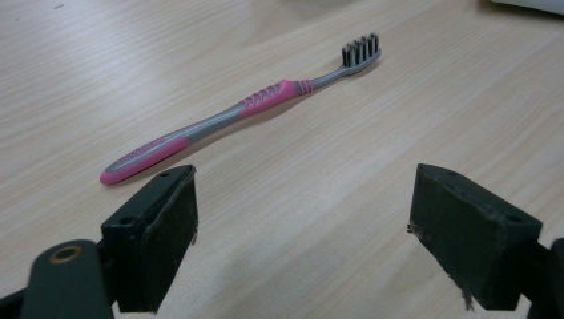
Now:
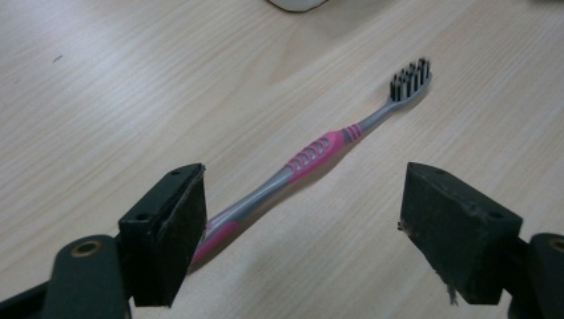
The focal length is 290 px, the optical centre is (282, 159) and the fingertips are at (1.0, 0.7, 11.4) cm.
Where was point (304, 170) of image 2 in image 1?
[255, 107]
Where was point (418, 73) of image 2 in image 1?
[366, 44]
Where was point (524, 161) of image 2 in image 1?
[445, 125]
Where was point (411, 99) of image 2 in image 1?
[360, 67]
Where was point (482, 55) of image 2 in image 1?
[428, 44]
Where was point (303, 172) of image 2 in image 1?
[254, 108]
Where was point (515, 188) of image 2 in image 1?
[432, 143]
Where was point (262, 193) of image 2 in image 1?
[216, 120]
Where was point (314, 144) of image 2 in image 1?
[268, 88]
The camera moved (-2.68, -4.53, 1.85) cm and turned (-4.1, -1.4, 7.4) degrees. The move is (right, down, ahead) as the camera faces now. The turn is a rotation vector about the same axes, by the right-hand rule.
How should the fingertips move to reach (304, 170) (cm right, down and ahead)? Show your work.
Same point in image 1: (255, 107)
Lens distortion: small
Without the rotation = (255, 107) rotated by (4.1, 1.4, -7.4) degrees = (254, 89)
Shift in y = 89 - 170 = -81 px
Pixels from centre = 89 - 159 = -70 px
Depth = (focal length * move down - pixels from centre * move ahead) / shift = (290 * (-4.53) - (-70) * 1.85) / (-81) = (-1313.7 - (-129.5)) / (-81) = -1184.2 / (-81) = 14.6 cm
Right of the camera = (x - centre x) * depth / focal length = (304 - 282) * 14.6 / 290 = 1.1 cm
Down from the camera = (y - centre y) * depth / focal length = (170 - 159) * 14.6 / 290 = 0.6 cm
From the fingertips = (right, down, depth) - fingertips = (1.1, 0.6, 14.6) - (1.0, 0.7, 11.4) = (0.1, -0.1, 3.2) cm
Would the fingertips close on that exact spot? no
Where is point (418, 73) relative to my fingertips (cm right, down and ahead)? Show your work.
Same point in image 1: (366, 44)
Lens distortion: small
Without the rotation = (366, 44) rotated by (4.1, 1.4, -7.4) degrees = (359, 7)
Shift in y = 7 - 73 = -66 px
Pixels from centre = 7 - 159 = -152 px
Depth = (focal length * move down - pixels from centre * move ahead) / shift = (290 * (-4.53) - (-152) * 1.85) / (-66) = (-1313.7 - (-281.2)) / (-66) = -1032.5 / (-66) = 15.6 cm
Right of the camera = (x - centre x) * depth / focal length = (418 - 282) * 15.6 / 290 = 7.3 cm
Down from the camera = (y - centre y) * depth / focal length = (73 - 159) * 15.6 / 290 = -4.6 cm
From the fingertips = (right, down, depth) - fingertips = (7.3, -4.6, 15.6) - (1.0, 0.7, 11.4) = (6.3, -5.3, 4.2) cm
Would the fingertips close on that exact spot? no
